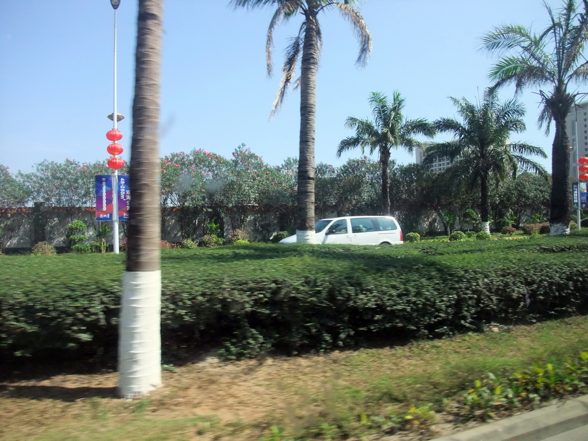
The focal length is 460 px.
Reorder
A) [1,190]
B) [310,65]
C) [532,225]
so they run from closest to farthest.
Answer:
[310,65] < [1,190] < [532,225]

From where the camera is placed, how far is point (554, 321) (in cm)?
681

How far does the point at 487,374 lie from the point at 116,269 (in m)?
4.50

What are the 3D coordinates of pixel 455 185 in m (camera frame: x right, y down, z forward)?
(9.42, -2.03, 26.81)

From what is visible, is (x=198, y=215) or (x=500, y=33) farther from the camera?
(x=198, y=215)

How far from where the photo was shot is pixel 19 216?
24266mm

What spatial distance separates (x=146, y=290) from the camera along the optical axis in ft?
13.8

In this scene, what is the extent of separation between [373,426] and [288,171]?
25.9 meters

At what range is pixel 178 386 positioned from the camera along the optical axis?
4477 mm

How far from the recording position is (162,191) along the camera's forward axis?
24656 millimetres

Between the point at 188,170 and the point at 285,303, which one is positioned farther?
the point at 188,170

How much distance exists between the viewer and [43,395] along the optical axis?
4.24 metres

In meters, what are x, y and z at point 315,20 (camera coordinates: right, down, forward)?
(0.60, -5.58, 12.78)

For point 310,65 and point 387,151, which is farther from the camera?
point 387,151

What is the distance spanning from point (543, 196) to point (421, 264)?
32.1m

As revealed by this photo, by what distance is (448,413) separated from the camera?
386 cm

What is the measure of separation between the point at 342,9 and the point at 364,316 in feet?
33.6

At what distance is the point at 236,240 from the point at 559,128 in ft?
51.3

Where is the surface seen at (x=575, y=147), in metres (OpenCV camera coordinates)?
(17.79, -4.63, 29.02)

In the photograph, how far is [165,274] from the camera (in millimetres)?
5406

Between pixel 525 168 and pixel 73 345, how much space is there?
26787 millimetres

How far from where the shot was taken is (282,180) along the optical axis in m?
27.8

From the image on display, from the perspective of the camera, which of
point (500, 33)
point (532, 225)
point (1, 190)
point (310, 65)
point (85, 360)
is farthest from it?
point (532, 225)
